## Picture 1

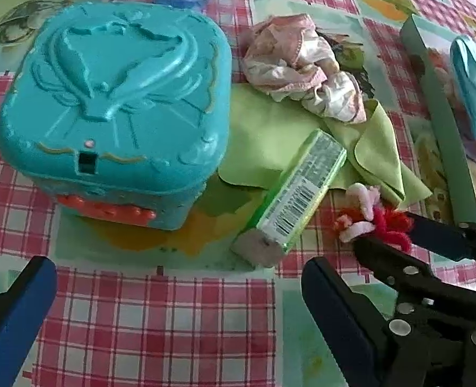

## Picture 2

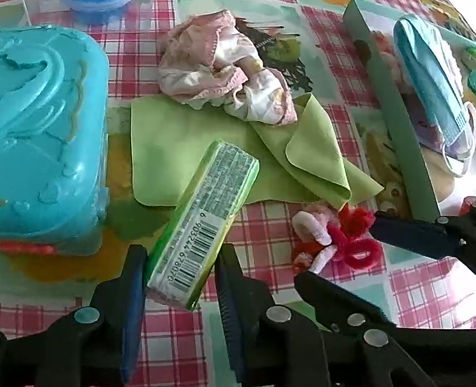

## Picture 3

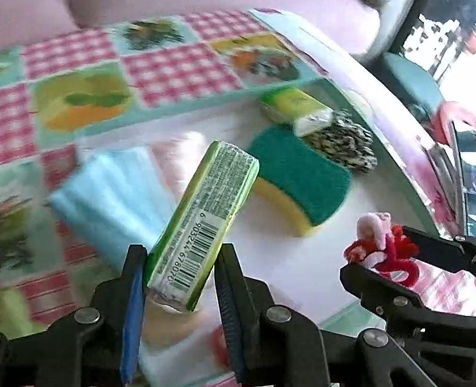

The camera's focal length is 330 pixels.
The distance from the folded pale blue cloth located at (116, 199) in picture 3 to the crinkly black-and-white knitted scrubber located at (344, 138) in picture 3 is twenty-three centimetres.
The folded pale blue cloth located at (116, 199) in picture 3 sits nineteen centimetres from the camera.
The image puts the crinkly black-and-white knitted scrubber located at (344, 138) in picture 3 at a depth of thirty-two centimetres.
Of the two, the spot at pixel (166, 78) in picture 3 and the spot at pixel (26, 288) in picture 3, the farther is the spot at pixel (166, 78) in picture 3.
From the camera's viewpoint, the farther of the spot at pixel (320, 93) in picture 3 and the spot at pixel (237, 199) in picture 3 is the spot at pixel (320, 93) in picture 3.
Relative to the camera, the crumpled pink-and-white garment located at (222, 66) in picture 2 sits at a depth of eighteen centimetres.
